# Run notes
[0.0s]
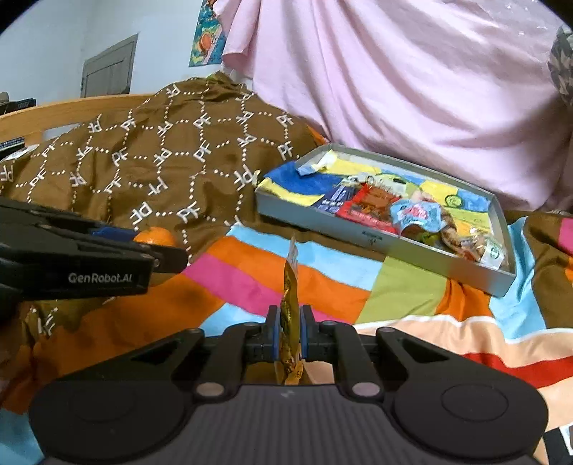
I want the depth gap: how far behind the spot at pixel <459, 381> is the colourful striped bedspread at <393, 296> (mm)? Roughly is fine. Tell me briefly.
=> The colourful striped bedspread at <393, 296> sits 206 millimetres further back.
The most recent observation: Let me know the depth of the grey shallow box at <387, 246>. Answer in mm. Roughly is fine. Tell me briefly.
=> 284 millimetres from the camera.
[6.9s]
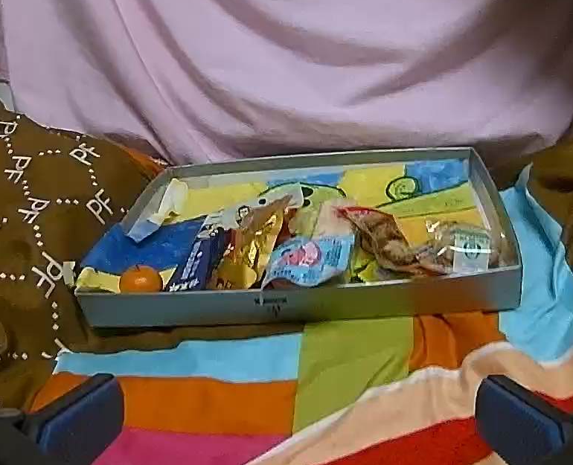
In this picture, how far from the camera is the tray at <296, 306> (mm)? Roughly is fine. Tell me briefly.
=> Roughly 394 millimetres.
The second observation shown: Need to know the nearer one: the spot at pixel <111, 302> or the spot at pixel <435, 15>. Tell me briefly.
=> The nearer one is the spot at pixel <111, 302>.
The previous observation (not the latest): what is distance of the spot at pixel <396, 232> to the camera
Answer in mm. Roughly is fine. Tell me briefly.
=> 271 millimetres or so.
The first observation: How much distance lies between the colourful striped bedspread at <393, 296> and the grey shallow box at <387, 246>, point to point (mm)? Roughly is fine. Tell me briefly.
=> Best guess: 59 millimetres.
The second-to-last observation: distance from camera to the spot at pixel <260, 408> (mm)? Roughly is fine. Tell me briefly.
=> 49 millimetres or so.
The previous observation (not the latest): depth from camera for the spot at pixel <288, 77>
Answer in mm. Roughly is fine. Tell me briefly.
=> I'd estimate 521 millimetres.
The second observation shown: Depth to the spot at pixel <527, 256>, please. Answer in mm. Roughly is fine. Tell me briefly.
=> 426 millimetres or so.
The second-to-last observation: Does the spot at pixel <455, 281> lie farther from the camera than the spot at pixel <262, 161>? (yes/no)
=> No
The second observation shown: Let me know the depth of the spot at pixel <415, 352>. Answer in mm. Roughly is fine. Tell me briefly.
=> About 359 millimetres.
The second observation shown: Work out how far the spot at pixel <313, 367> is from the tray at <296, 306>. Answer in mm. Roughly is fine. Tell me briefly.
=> It's about 49 millimetres.
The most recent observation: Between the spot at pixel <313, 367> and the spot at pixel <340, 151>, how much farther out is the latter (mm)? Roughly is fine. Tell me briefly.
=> 245 millimetres farther.
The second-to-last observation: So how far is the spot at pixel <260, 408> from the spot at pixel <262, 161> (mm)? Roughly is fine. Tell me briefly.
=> Looks like 370 millimetres.
